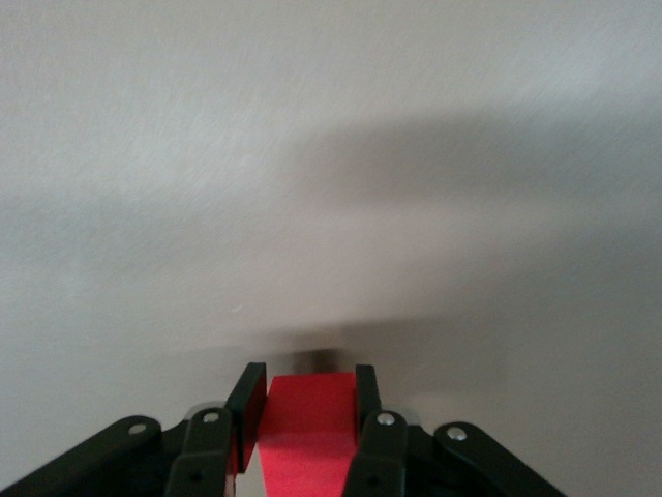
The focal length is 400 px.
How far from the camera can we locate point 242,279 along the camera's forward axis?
174mm

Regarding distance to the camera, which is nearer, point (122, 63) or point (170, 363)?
point (122, 63)

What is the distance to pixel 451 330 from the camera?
0.172m

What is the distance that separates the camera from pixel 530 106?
0.487ft

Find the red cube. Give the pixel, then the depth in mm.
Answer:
[310,431], 141 mm

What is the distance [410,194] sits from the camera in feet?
0.525

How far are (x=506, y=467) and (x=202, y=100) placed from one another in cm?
15.8

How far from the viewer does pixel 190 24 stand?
15.1 centimetres

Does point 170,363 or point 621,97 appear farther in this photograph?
point 170,363

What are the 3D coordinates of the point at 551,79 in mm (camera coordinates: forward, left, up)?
(146, -80, 64)

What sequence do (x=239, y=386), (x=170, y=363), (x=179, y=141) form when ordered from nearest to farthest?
(x=239, y=386) → (x=179, y=141) → (x=170, y=363)

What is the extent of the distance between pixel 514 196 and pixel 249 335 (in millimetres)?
126

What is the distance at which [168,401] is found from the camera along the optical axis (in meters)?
0.191

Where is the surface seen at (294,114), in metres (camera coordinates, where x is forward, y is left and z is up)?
(0.156, 0.016, 0.054)

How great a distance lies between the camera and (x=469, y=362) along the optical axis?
0.573 feet

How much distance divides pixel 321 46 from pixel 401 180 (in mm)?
59

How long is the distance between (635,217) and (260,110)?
0.152 metres

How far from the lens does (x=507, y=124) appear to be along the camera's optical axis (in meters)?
0.151
